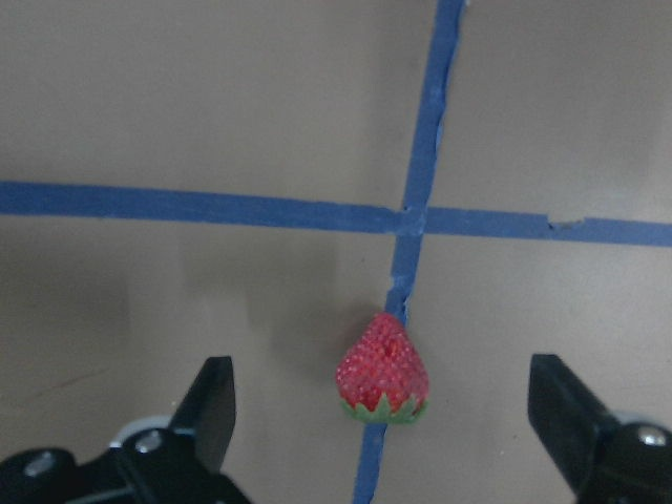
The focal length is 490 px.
### I want to know the distance between the gripper fingertips and the strawberry.
2 millimeters

